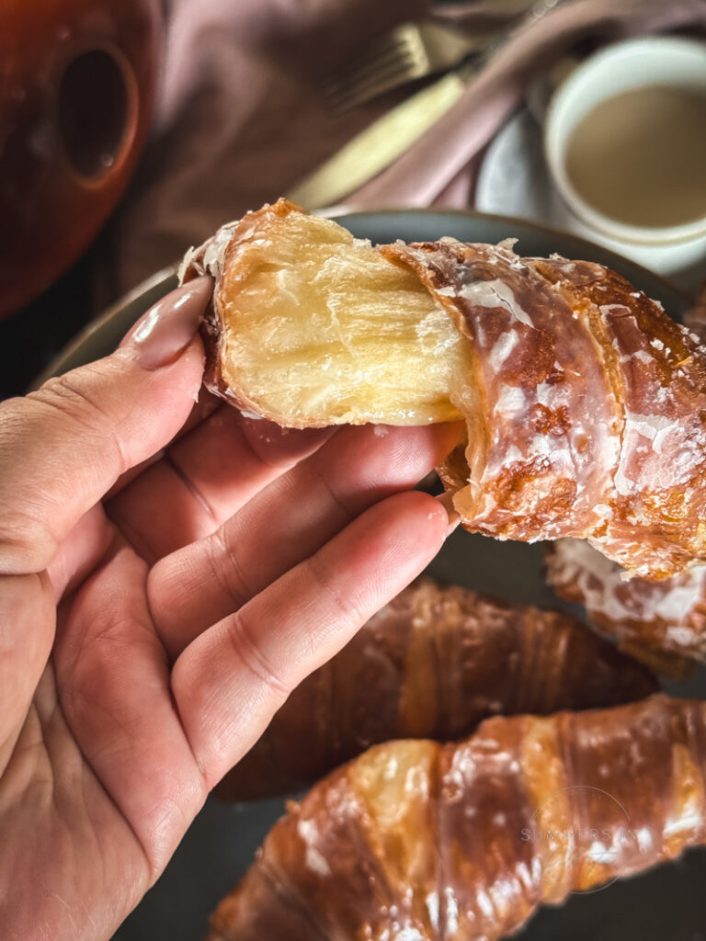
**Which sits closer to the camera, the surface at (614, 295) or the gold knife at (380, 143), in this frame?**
Between the surface at (614, 295) and the gold knife at (380, 143), the one more in the foreground is the surface at (614, 295).

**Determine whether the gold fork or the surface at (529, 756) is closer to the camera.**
Looking at the gold fork and the surface at (529, 756), what sits nearer the lens is the surface at (529, 756).

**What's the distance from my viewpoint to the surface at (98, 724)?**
The z-distance from the camera to the surface at (98, 724) is 32.9 centimeters.

